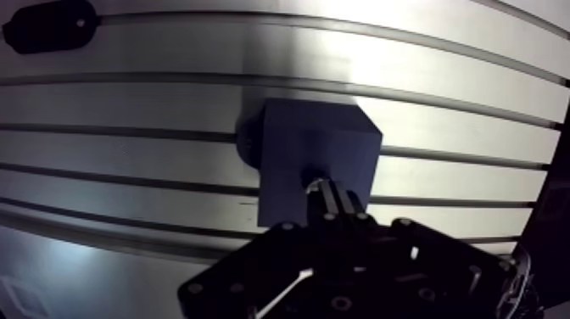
What's the depth to pixel (459, 211)?
a. 5.4 in b. 8.0 in c. 11.8 in d. 17.4 in
c
Can you tell if pixel (509, 215) is closer to the camera than pixel (333, 92)?
a. Yes b. No
b
Pixel (354, 115) further away than pixel (36, 235)?
a. No b. Yes
a
Estimate depth: pixel (409, 179).
a. 19.2 in b. 32.9 in c. 56.4 in d. 11.2 in
d
Estimate how far pixel (459, 211) lies from pixel (36, 235) in the physical scene.
a. 37.3 in b. 19.0 in
b
